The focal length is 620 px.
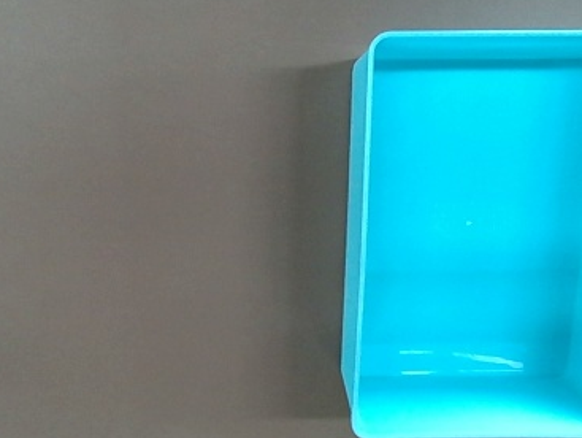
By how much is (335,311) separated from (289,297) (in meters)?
0.046

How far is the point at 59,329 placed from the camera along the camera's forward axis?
566 mm

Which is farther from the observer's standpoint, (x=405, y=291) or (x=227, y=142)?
(x=405, y=291)

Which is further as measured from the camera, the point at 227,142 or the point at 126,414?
the point at 126,414

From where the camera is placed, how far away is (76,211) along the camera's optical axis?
548mm

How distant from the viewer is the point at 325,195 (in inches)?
22.53

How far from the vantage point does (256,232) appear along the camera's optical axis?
571mm

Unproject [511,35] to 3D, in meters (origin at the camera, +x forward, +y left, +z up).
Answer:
(0.479, -0.160, 0.134)

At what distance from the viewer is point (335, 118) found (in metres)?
0.561

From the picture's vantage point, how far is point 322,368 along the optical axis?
60.3 centimetres

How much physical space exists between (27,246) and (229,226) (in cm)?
19.0

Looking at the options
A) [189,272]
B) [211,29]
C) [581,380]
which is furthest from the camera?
[581,380]

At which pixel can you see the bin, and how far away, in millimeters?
(495,229), 596 millimeters

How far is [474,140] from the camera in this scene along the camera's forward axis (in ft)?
1.894

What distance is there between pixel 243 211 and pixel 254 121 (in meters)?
0.082

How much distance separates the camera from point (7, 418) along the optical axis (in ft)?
1.892

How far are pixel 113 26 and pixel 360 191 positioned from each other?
25.6 cm

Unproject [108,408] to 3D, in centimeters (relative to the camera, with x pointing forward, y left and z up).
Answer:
(58.6, 18.1, -18.9)
